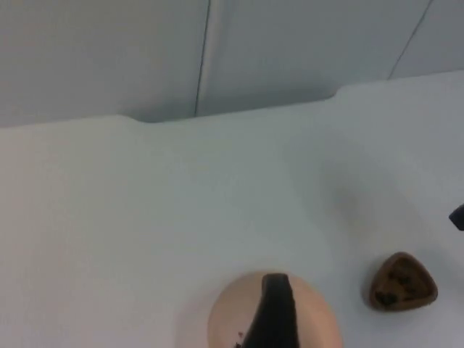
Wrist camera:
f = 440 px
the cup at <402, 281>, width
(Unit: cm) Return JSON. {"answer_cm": 8.5}
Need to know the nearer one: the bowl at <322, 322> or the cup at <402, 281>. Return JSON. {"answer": "bowl"}
